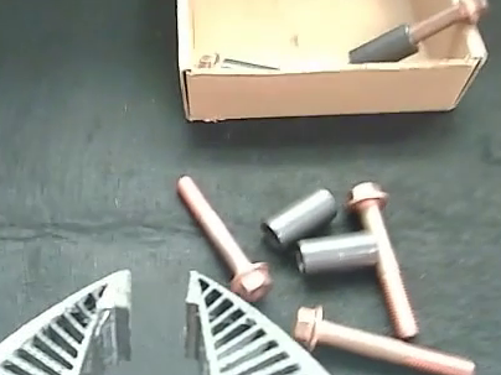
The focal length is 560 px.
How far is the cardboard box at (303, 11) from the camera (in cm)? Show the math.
True size ≈ 15.0 cm
Opposite edges: (176, 14), (486, 7)
Size in the image = √((486 - 176)² + (14 - 7)²) = 310 px
Depth = focal length × true size / size in the image = 560 × 15.0 / 310 = 27.1 cm
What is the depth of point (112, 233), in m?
0.27
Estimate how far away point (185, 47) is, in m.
0.28
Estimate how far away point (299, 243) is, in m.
0.26
